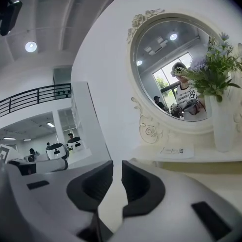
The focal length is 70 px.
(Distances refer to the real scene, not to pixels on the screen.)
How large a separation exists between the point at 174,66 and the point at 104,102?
27.79 inches

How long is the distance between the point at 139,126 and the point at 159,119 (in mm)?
191

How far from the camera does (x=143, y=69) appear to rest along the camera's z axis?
15.11 inches

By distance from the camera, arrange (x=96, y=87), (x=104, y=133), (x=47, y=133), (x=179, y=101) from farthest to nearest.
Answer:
(x=47, y=133)
(x=104, y=133)
(x=96, y=87)
(x=179, y=101)

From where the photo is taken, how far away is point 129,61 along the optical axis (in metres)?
0.39

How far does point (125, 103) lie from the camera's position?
0.58 meters

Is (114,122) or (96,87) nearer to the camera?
(114,122)

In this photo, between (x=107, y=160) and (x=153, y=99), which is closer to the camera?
(x=153, y=99)

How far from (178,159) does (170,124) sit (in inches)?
6.23

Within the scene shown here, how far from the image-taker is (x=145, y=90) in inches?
15.37

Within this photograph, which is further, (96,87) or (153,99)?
(96,87)

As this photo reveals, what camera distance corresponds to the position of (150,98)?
380 mm

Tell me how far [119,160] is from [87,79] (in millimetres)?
1328

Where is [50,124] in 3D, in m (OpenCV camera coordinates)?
(-3.406, 0.144, 2.715)

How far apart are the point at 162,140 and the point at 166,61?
16.63 inches

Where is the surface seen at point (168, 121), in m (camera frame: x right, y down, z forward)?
(0.226, -0.001, 0.325)

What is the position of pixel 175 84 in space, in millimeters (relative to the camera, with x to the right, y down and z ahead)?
(262, -178, 296)

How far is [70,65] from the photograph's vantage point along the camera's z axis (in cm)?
305.0

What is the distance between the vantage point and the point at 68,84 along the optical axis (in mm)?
2954

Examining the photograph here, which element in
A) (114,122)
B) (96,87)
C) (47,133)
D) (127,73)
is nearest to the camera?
(127,73)

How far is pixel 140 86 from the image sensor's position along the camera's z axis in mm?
396

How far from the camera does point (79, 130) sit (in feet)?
4.83

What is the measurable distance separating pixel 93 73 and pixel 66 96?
295.0cm
